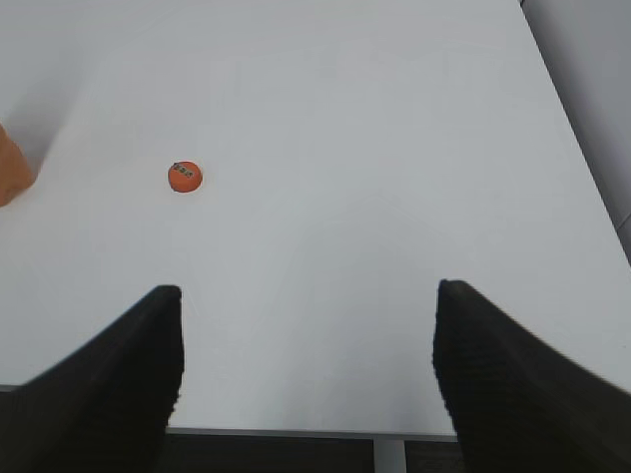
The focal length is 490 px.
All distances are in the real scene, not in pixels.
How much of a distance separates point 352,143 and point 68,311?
28.5 centimetres

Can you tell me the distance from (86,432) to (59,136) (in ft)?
1.514

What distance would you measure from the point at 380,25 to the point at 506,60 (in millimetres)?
152

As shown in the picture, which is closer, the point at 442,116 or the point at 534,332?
the point at 534,332

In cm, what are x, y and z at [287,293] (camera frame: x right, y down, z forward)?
(-2.2, 4.5, 38.3)

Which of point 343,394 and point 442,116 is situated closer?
point 343,394

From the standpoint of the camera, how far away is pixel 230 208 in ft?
1.398

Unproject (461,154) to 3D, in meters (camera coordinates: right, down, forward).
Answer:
(0.141, -0.080, 0.472)

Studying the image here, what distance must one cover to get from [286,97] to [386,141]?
118 mm

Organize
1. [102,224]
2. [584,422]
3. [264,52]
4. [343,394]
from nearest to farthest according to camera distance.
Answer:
1. [584,422]
2. [343,394]
3. [102,224]
4. [264,52]

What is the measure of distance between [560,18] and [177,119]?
0.472 meters

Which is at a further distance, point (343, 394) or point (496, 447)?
point (343, 394)

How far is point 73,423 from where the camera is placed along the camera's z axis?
6.9 cm

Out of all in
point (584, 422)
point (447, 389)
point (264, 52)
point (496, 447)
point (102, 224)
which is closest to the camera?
point (584, 422)

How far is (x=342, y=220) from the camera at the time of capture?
424 millimetres

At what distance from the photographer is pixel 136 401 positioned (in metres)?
0.093

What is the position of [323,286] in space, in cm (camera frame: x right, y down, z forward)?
(0.7, 4.0, 38.8)

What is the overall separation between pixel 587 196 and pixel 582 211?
0.021 meters

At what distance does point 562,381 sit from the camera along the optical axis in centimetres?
7.7

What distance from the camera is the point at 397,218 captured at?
1.401 feet

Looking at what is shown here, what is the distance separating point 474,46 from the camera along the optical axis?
0.568 m

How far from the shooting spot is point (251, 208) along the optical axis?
0.427 m

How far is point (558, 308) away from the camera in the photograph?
15.16 inches
